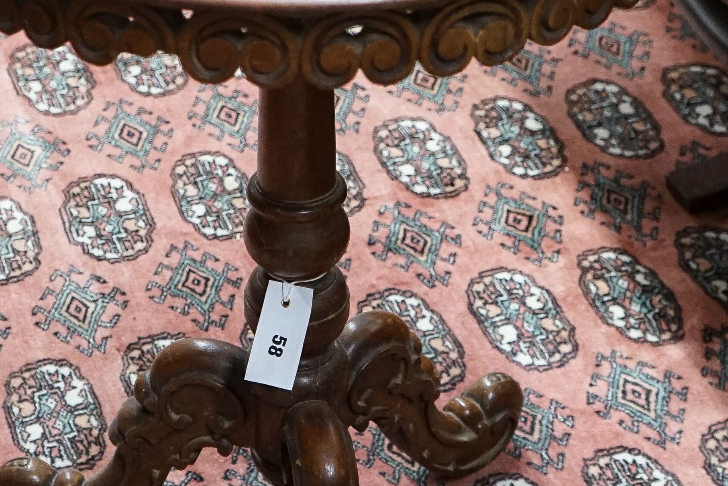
Report the longest visible dimension of the paper auction tag seen at x=280, y=335.
Answer: roughly 0.08 meters
Can you tell how far the paper auction tag seen at x=280, y=335 is from the camera?
Answer: roughly 1.55 meters
Width across the paper auction tag seen at x=280, y=335, please.
Answer: roughly 0.03 meters
